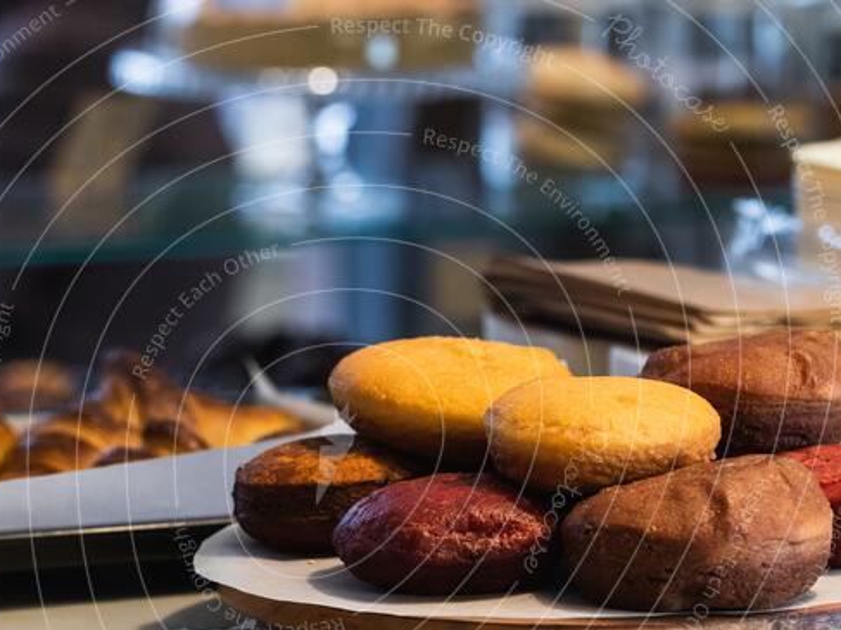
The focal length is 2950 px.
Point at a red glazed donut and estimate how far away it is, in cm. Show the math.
Position in the image: (446, 535)
Endpoints: (334, 537), (551, 534)
Size in pixels = √((551 - 334)² + (537 - 534)²) = 217 px
True size ≈ 8.2 cm
Distance from the camera = focal length × true size / size in pixels = 2950 × 8.2 / 217 = 111.5 cm
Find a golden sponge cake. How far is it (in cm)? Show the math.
Position in the image: (434, 390)
Endpoints: (334, 403), (567, 371)
Size in pixels = √((567 - 334)² + (403 - 371)²) = 235 px
True size ≈ 9.5 cm
Distance from the camera = focal length × true size / size in pixels = 2950 × 9.5 / 235 = 119.3 cm
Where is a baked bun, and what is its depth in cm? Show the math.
Position in the image: (703, 537)
Endpoints: (565, 554), (831, 523)
Size in pixels = √((831 - 565)² + (554 - 523)²) = 268 px
True size ≈ 9.8 cm
Distance from the camera = focal length × true size / size in pixels = 2950 × 9.8 / 268 = 107.9 cm
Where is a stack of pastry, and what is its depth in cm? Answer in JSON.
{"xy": [601, 475], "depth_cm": 111.9}
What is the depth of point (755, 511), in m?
1.079
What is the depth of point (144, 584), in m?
1.312
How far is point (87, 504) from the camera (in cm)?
129.5
